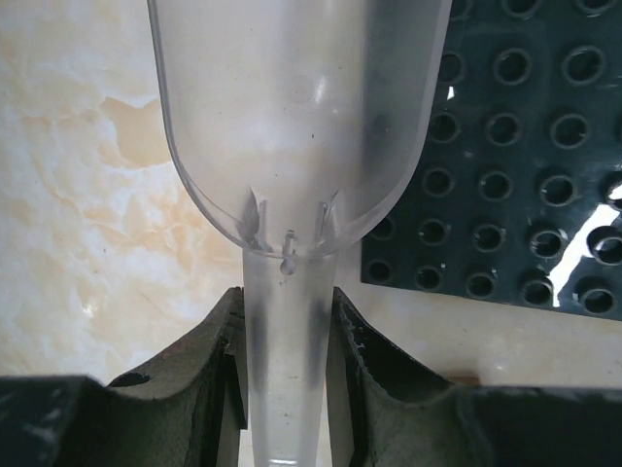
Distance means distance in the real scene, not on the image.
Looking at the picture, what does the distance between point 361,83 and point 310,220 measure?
1.27 inches

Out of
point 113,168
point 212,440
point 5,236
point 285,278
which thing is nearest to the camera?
point 212,440

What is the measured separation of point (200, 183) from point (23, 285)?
0.665ft

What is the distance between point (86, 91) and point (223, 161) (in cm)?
12.0

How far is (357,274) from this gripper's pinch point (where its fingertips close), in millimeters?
29

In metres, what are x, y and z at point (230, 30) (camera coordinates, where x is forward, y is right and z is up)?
(0.083, -0.016, 0.040)

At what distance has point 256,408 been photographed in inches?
5.15

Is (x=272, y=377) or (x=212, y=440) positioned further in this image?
(x=272, y=377)

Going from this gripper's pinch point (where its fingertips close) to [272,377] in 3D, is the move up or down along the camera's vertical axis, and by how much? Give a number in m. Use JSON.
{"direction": "down", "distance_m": 0.021}

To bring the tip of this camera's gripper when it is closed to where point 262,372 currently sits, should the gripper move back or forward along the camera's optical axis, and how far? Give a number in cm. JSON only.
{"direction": "back", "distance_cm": 2.6}

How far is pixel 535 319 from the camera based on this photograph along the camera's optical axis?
14.5 cm

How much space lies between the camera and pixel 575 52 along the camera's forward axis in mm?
108

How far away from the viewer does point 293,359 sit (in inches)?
4.78

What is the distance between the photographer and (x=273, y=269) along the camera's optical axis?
0.349 feet

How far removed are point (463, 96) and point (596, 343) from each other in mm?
93

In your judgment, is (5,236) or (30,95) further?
(5,236)

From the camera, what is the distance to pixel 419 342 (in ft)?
0.532

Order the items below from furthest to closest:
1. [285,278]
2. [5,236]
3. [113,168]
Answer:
[5,236] → [113,168] → [285,278]

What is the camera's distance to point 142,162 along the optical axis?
17.8 centimetres

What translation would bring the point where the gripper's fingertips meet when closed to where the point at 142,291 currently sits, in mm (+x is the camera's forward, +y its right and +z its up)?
(55, -75, -7)

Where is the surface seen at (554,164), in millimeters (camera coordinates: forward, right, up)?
(119, 68, 19)

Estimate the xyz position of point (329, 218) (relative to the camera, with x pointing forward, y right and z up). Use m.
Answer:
(0.101, 0.004, 0.004)

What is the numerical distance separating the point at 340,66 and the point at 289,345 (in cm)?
7.5

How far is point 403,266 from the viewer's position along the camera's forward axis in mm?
144

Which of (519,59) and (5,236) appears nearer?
(519,59)

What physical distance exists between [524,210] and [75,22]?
0.593ft

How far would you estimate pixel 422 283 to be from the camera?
144 mm
